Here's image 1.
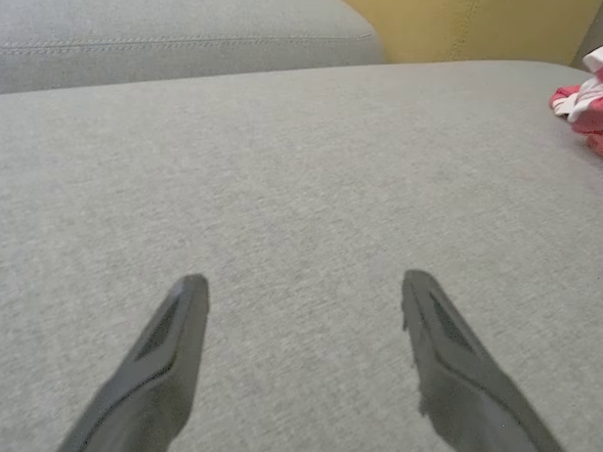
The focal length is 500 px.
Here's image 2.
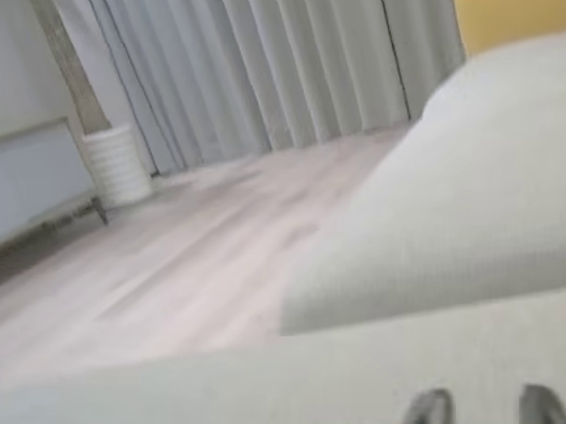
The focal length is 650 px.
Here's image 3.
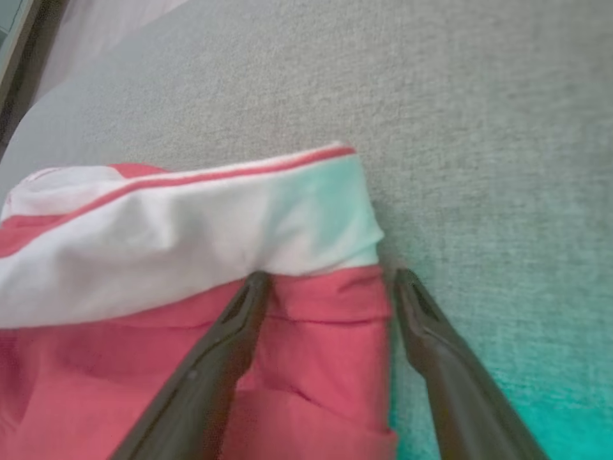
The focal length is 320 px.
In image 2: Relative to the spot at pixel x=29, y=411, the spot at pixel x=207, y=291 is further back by 57.8 in.
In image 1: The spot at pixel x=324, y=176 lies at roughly 9.6 in from the camera.
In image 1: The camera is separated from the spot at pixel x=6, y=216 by 7.3 in.
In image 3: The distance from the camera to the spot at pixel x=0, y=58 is 61.8 in.
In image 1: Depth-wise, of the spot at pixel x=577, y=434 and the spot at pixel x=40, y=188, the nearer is the spot at pixel x=577, y=434.
